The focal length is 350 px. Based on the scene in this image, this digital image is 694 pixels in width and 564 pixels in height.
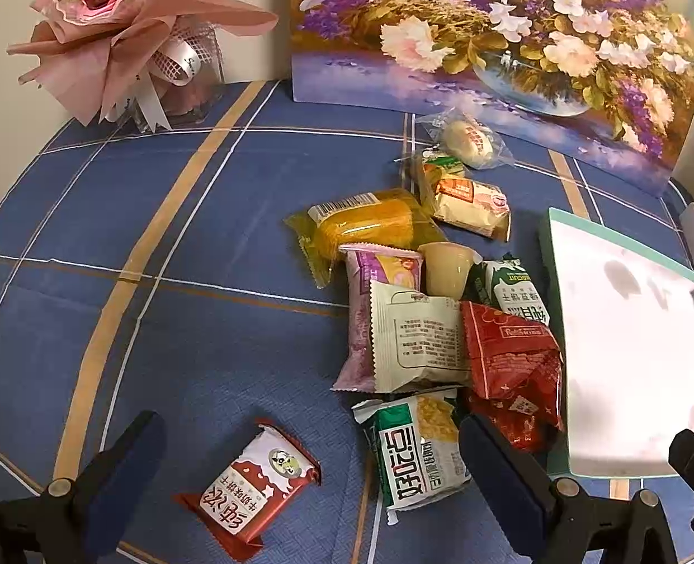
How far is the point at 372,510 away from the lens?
0.18 metres

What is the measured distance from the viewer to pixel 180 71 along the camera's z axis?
281 mm

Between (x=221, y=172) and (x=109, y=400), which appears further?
(x=221, y=172)

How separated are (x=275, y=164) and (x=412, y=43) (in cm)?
23.0

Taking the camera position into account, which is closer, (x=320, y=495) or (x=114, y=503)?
(x=114, y=503)

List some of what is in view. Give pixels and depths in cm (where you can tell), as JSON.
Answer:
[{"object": "green-and-white packet", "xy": [417, 452], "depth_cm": 17.5}, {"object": "pink bouquet", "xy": [129, 15]}, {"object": "red-and-white biscuit packet", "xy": [255, 488], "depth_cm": 16.2}, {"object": "red foil packet", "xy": [509, 357], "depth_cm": 17.2}]

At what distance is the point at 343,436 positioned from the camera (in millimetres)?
203

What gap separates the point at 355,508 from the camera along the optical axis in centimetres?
17.8

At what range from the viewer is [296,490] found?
163mm

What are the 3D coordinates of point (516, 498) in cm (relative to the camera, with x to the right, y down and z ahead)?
(4.5, 5.3, 6.7)

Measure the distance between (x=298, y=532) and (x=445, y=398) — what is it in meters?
0.12

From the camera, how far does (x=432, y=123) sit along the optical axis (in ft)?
1.10

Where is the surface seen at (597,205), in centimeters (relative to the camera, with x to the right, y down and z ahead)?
(31.6, -10.3, 34.0)

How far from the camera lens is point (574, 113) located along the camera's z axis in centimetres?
34.6

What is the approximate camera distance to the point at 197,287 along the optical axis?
260mm

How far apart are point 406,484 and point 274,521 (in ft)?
0.28

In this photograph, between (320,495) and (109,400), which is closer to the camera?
(320,495)

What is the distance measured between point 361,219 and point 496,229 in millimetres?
126
